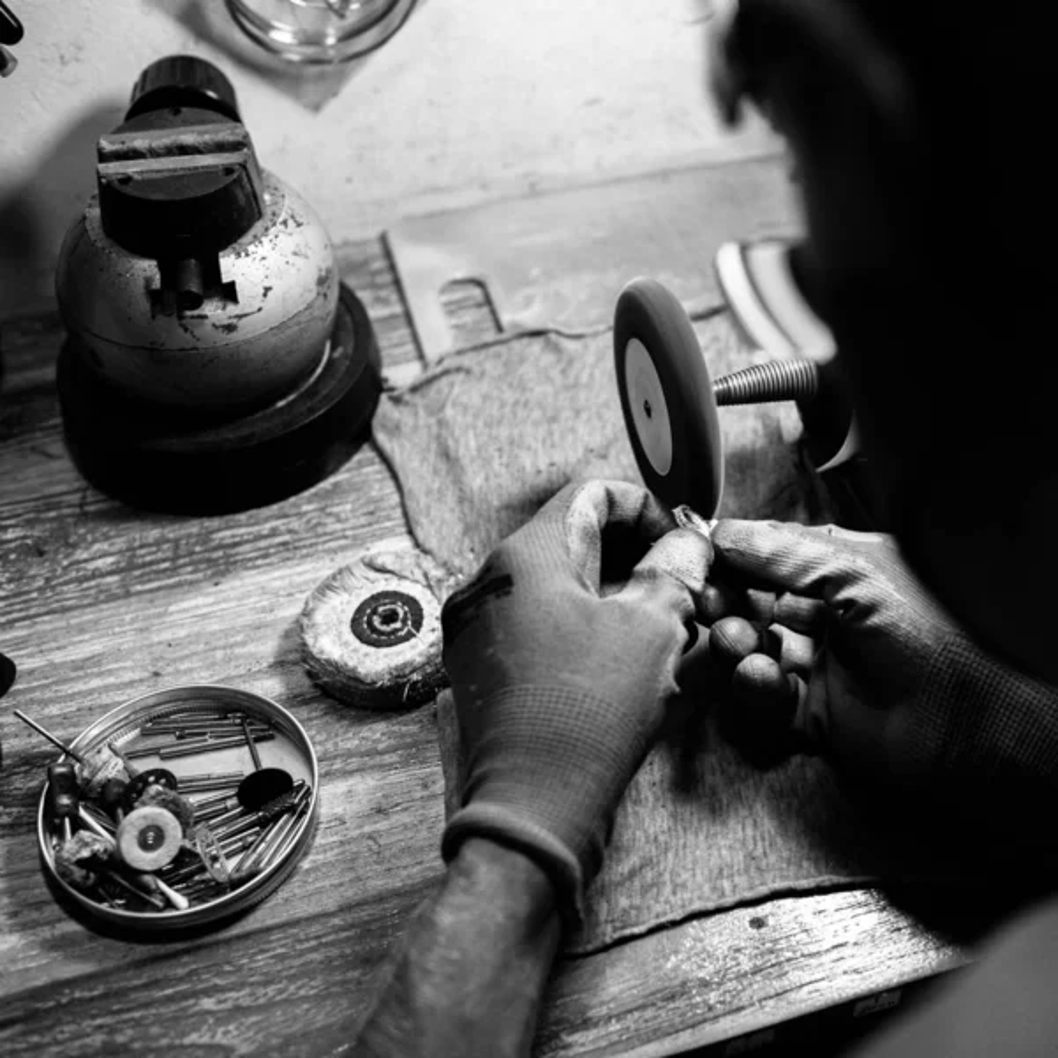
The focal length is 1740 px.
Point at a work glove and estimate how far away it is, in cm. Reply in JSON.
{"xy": [568, 672], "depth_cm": 74.2}
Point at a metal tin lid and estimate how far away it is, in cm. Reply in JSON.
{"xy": [210, 787], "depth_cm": 81.0}
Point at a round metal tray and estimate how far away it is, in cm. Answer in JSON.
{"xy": [210, 762], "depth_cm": 82.3}
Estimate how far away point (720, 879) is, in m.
0.775
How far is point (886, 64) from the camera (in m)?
0.450
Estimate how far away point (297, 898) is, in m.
0.782
